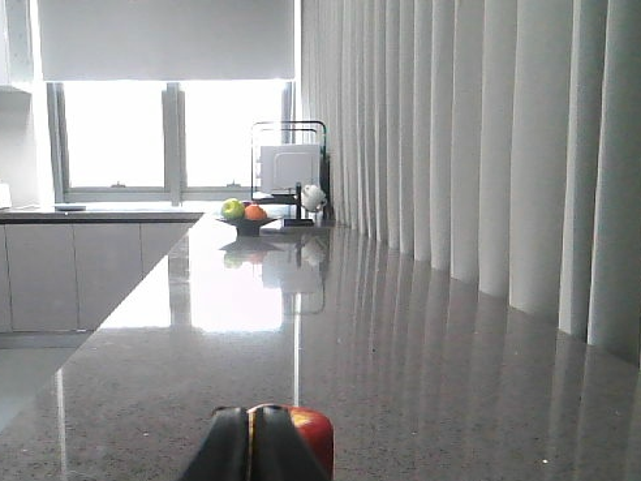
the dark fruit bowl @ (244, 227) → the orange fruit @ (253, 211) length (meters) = 0.07
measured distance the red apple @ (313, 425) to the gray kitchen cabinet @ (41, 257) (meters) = 3.85
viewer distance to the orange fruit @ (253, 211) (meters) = 2.38
